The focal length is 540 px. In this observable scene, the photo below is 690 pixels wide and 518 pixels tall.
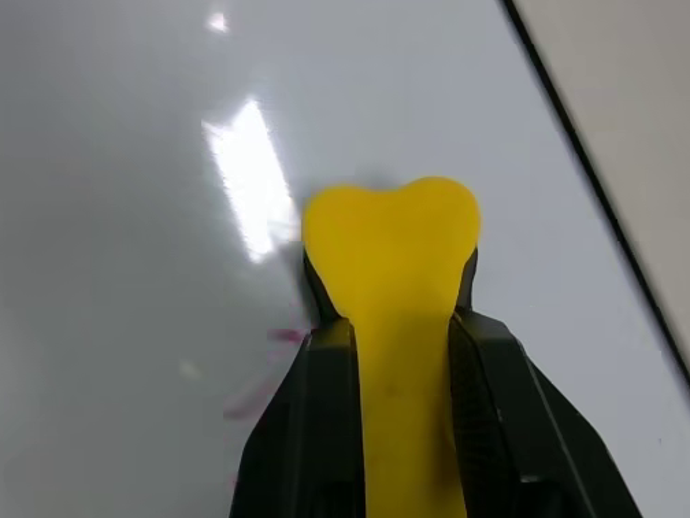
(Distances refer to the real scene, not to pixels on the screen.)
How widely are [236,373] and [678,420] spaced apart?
10.1 centimetres

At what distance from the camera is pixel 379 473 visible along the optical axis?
0.09 meters

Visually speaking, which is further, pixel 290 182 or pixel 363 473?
pixel 290 182

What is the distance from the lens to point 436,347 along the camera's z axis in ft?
0.31

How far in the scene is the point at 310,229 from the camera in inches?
4.02

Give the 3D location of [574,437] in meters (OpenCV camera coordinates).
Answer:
(0.028, 0.022, 0.065)

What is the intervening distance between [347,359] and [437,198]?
43 mm

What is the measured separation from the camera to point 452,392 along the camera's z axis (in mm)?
90

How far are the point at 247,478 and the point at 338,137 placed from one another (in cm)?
8.3

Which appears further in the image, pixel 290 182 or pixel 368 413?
pixel 290 182

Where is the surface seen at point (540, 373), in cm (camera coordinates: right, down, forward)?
(2.7, 1.6, 7.3)

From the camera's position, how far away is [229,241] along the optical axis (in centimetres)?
11.9

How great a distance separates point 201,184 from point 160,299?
1.05 inches

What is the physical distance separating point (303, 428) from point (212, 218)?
0.216 feet

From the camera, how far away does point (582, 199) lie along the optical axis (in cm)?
12.5

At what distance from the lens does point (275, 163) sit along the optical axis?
0.12 metres

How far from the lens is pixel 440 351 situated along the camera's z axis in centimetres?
9.4

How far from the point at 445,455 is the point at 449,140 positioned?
70mm

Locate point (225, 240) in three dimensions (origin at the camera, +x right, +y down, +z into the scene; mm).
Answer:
(-26, -4, 119)

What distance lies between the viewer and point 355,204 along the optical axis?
0.10 metres
